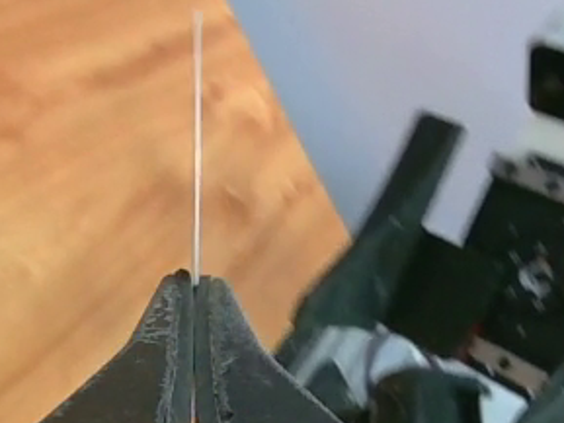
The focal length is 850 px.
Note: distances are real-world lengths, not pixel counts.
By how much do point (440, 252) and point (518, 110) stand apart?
0.460 meters

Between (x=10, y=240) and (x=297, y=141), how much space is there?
40.0 centimetres

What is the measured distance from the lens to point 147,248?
0.603 meters

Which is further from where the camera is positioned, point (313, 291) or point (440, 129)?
point (440, 129)

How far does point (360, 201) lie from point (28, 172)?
0.440 m

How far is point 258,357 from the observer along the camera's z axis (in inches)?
4.10

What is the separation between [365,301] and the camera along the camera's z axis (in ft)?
1.226

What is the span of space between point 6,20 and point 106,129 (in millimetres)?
105

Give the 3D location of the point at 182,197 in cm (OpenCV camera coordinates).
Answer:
(-7.9, -1.1, 65.8)

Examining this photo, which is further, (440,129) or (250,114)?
(250,114)

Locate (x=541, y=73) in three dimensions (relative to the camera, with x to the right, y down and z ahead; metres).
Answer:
(0.110, -0.060, 0.373)

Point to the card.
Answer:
(198, 137)

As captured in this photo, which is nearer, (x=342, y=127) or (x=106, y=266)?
(x=106, y=266)

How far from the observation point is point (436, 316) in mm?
387

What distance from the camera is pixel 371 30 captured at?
82.4cm

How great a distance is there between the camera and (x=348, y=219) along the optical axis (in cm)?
90.5

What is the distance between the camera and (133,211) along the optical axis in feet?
1.984

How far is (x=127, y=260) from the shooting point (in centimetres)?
58.3
